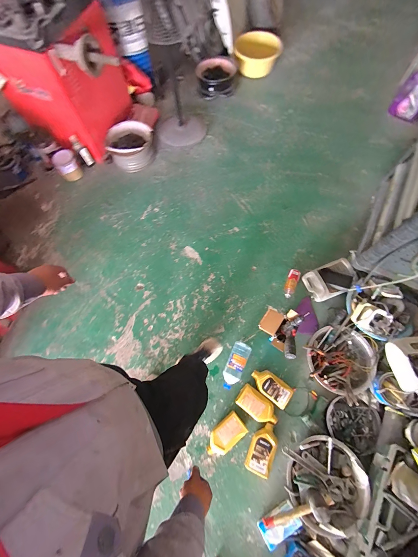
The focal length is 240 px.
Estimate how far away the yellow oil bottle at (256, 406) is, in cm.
122.5
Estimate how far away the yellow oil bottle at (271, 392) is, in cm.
126.2
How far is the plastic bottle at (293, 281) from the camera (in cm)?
146.5
